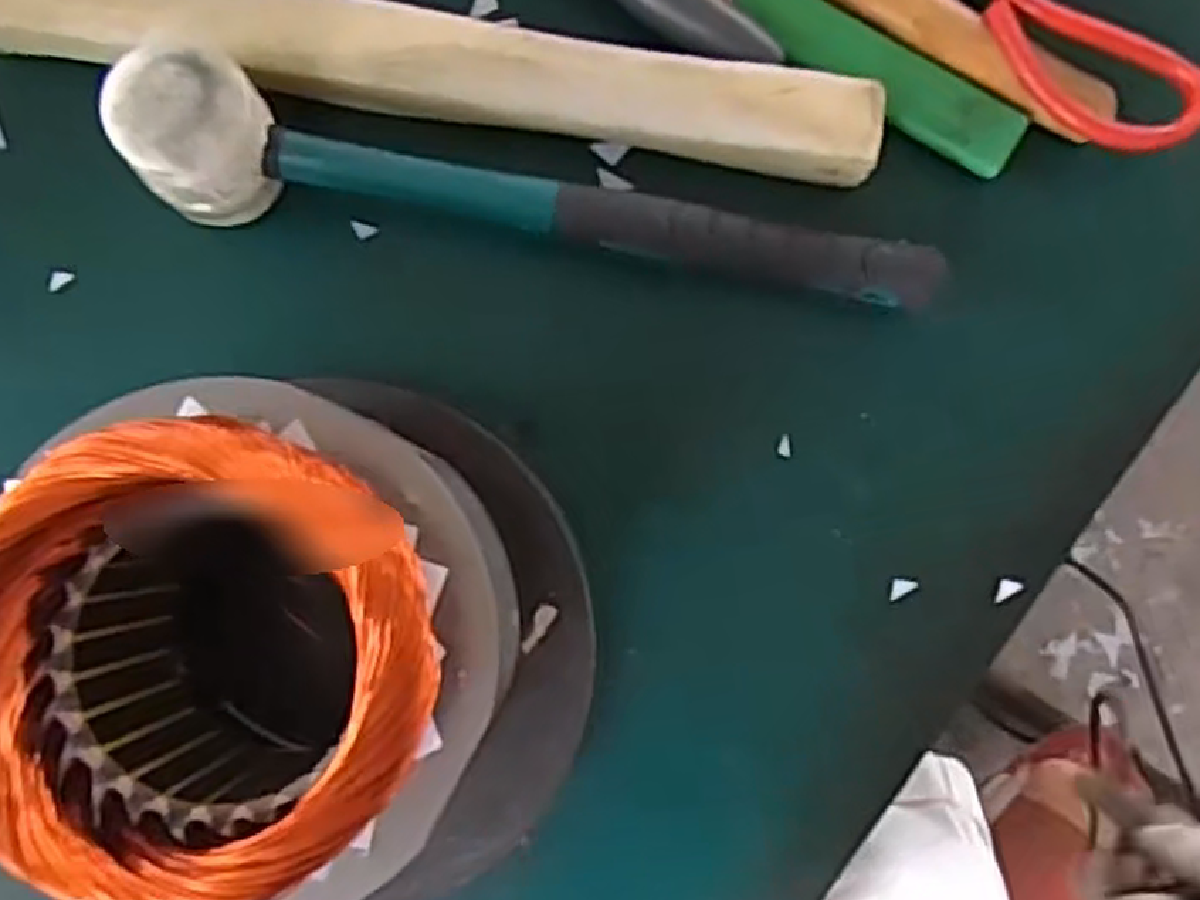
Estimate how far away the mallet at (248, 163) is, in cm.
39.5
